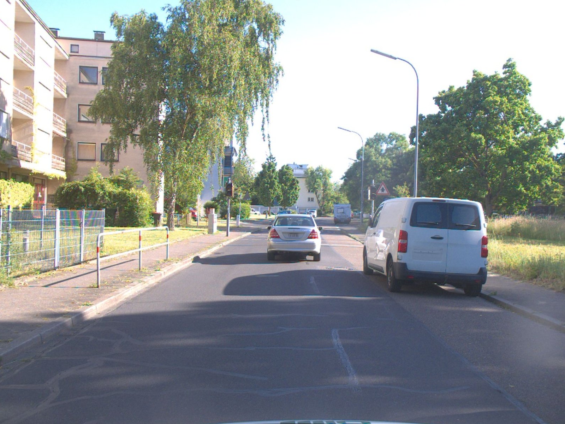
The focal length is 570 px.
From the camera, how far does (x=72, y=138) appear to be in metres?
43.5

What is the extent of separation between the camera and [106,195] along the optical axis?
119 feet

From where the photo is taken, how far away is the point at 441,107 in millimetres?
47277

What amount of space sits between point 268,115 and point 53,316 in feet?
77.8

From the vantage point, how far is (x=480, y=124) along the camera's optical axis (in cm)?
4395

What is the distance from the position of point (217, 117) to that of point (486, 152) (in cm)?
2739

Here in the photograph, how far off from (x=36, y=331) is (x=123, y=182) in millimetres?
33081

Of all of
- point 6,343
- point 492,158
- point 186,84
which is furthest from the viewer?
point 492,158

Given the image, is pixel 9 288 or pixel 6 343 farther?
pixel 9 288

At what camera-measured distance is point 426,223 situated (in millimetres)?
11142

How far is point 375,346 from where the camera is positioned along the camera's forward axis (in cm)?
654

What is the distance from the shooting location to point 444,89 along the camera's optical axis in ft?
163

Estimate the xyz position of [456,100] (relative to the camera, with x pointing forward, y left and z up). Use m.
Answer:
(46.99, -14.43, 8.80)

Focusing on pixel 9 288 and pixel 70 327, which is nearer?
pixel 70 327

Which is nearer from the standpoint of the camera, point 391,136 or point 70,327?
point 70,327

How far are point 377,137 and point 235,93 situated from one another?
4896 centimetres

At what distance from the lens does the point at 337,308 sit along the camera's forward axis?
911cm

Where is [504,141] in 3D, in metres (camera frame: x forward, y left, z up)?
(44.50, -17.49, 5.25)

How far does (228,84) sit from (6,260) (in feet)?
62.8

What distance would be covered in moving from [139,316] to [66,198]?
29.9m

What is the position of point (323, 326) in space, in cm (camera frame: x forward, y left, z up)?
(766, -56, -146)

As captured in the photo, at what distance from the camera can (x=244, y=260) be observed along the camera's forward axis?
710 inches

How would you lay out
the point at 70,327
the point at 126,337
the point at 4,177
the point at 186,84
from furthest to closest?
the point at 4,177
the point at 186,84
the point at 70,327
the point at 126,337
